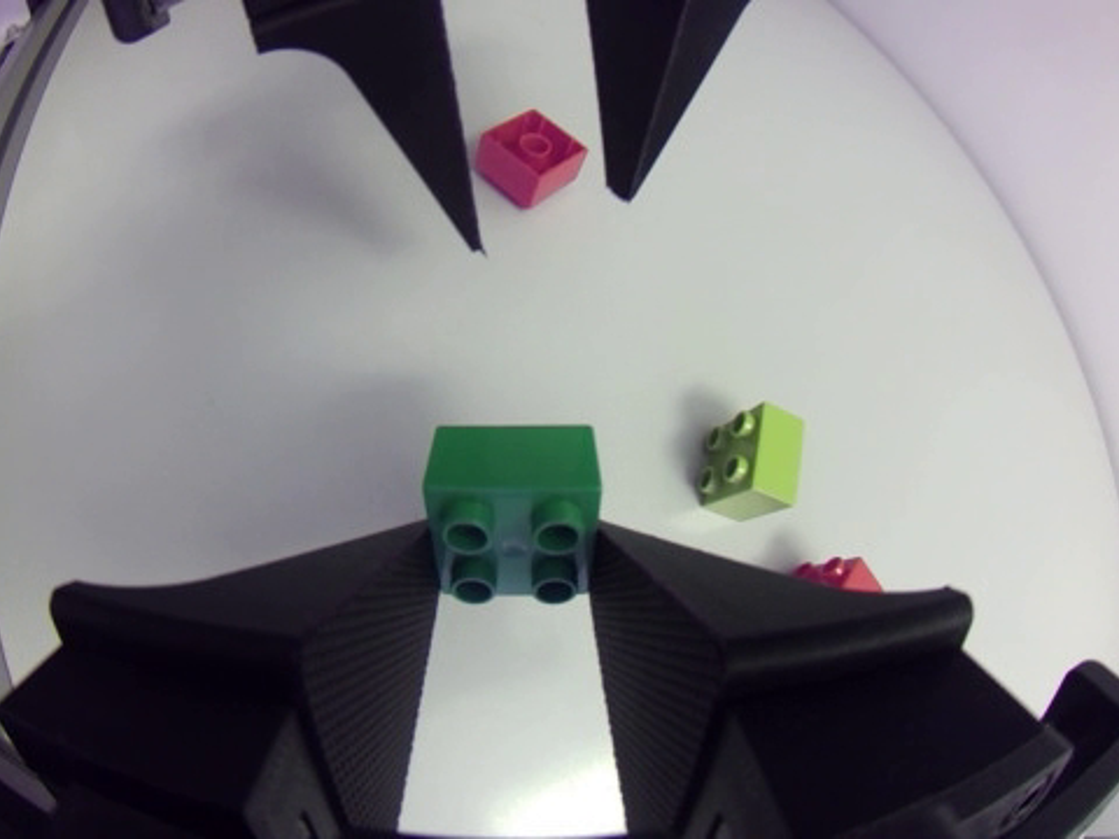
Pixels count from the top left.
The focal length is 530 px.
**Could you tell me the width of the dark green two-by-two brick (inches)? Number only.**
1.3

**Need depth of the dark green two-by-two brick from the camera. (Unit: inches) Number only.**
3.9

